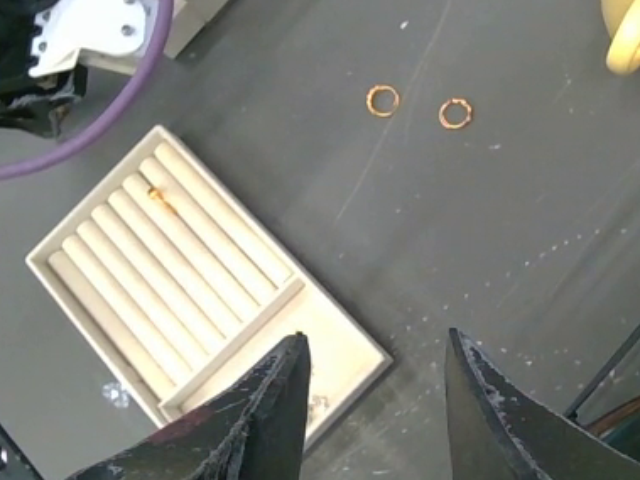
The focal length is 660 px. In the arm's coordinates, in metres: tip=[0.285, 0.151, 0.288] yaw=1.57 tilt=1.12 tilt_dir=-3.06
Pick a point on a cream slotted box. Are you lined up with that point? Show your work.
Cream slotted box: at (181, 291)
Where the gripper would land, going straight down: (448, 394)
Gap right in the picture ≈ -0.178 m
Gap up in the picture ≈ 0.066 m
Picture right, in the arm's axes = (cos(yaw), sin(yaw)) = (cos(1.57), sin(1.57)) = (0.001, 1.000)
Picture up, in the arm's axes = (-sin(yaw), cos(yaw)) = (-1.000, 0.001)
Move = gap right * picture right + gap up * picture up = -0.178 * (0.001, 1.000) + 0.066 * (-1.000, 0.001) = (-0.066, -0.178) m
New position = tip + move = (0.285, 0.151) + (-0.066, -0.178) = (0.219, -0.027) m
Length of the move = sqrt((-0.066)^2 + (-0.178)^2) = 0.190 m
Lined up (within 0.02 m)? 0.190 >= 0.02, so no
